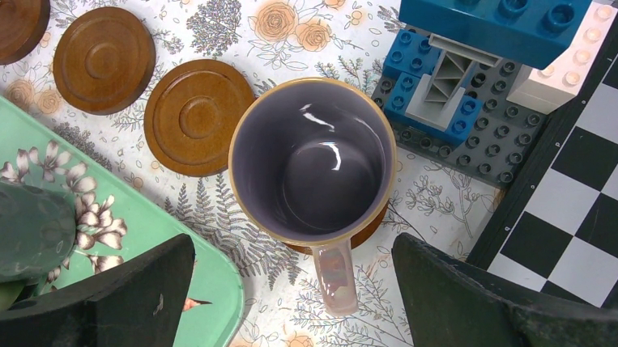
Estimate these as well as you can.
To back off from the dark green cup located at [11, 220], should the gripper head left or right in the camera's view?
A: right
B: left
A
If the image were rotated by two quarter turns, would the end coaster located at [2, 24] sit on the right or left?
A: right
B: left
A
